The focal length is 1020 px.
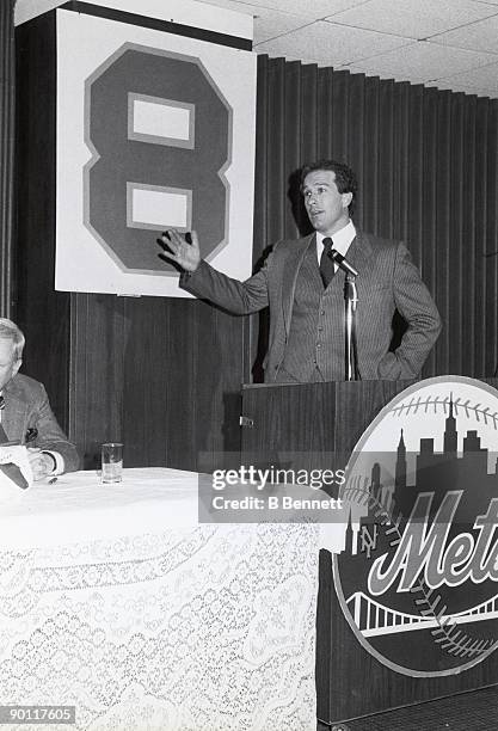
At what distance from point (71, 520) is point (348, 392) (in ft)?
3.55

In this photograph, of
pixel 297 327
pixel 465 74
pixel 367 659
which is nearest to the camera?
pixel 367 659

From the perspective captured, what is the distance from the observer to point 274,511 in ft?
8.92

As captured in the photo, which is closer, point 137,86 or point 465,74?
point 137,86

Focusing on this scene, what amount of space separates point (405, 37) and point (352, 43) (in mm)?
285

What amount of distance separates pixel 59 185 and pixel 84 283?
17.0 inches

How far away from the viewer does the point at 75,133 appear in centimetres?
441

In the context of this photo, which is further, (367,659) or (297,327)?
(297,327)

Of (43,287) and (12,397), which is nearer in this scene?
(12,397)

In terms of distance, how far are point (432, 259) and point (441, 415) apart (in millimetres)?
3202

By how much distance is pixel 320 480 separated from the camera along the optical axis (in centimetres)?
312

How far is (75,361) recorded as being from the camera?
14.6ft

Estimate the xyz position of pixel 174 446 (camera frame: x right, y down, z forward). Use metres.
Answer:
(-0.35, 0.39, 4.86)

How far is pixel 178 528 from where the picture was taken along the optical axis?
256 centimetres

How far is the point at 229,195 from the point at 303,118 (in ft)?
3.63

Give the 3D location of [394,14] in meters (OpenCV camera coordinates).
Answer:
(0.71, -1.71, 4.95)

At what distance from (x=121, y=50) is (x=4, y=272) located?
1.12 metres

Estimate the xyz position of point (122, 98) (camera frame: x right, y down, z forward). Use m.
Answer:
(-0.57, -1.20, 4.55)

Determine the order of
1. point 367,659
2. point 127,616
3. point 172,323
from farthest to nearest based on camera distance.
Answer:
point 172,323, point 367,659, point 127,616

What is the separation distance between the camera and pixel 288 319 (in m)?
3.98

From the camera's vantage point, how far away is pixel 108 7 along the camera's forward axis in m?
4.55

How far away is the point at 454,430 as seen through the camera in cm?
329

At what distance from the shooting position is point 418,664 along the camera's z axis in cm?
329
